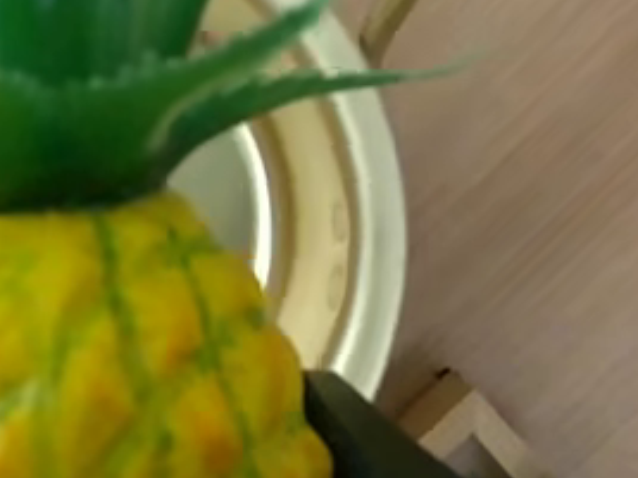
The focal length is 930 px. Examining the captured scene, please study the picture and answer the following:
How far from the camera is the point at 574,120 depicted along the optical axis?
27.6cm

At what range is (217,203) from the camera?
10.07 inches

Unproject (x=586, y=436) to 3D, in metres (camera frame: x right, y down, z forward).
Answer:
(0.074, 0.055, 0.280)

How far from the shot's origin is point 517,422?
0.909 ft

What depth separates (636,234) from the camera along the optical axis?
0.279m

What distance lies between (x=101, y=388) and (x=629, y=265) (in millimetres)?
227

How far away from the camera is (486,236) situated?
27.4 centimetres

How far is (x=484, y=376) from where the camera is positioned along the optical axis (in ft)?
0.904

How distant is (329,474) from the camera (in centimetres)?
9.9

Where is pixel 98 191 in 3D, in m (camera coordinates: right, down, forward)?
(-0.022, -0.005, 0.091)

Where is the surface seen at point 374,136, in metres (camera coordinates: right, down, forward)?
(0.011, -0.021, 0.192)

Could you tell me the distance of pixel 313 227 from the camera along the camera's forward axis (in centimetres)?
19.9

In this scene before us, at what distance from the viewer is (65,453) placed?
0.248 ft
